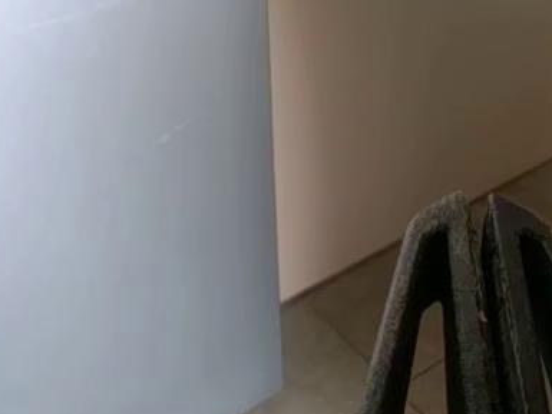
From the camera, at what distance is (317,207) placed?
3.796 feet

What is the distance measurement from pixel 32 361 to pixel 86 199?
0.586 ft

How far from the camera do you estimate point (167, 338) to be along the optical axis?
3.303 feet

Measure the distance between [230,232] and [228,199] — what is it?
1.77 inches

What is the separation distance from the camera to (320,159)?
1112 millimetres

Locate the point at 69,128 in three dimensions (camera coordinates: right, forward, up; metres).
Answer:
(-0.166, 0.797, 0.063)

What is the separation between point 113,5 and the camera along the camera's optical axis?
0.758 metres

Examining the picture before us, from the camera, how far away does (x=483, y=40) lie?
45.50 inches

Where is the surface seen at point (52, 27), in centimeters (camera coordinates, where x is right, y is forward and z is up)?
(-16.5, 73.9, 13.4)

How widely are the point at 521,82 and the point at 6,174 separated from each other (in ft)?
2.413

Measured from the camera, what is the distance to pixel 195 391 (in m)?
1.084

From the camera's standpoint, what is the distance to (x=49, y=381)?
3.093 feet

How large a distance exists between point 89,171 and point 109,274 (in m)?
0.123

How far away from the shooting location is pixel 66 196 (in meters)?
0.833

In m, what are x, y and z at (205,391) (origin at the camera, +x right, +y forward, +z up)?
(-0.079, 1.095, -0.216)

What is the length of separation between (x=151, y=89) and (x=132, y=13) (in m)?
0.074

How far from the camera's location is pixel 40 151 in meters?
0.792
